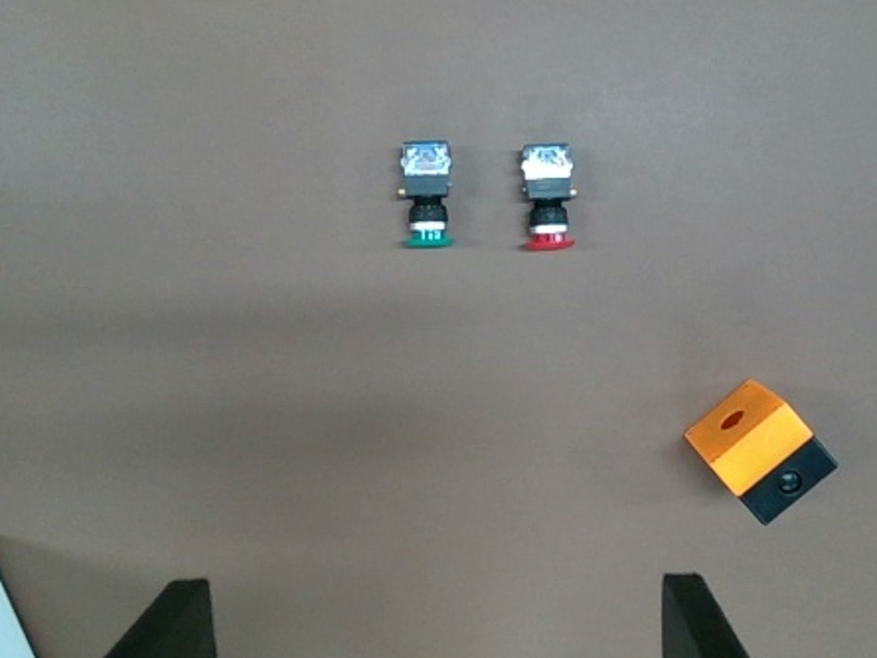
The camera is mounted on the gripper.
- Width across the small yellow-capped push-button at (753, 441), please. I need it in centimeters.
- 9.1 cm.
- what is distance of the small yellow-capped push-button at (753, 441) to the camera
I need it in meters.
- 0.549 m.
